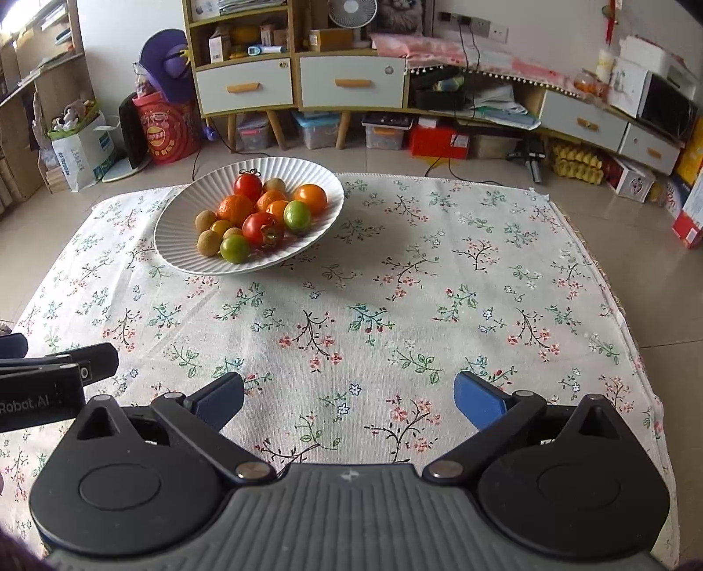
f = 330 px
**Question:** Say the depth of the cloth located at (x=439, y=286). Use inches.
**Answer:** 12.0

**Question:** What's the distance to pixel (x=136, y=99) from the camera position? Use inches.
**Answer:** 37.3

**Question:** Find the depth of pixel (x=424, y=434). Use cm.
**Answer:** 21.7

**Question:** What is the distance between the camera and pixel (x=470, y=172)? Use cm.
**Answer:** 108.9

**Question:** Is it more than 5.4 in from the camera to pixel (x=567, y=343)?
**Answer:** yes

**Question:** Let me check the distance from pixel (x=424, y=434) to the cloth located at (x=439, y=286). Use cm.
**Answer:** 14.4

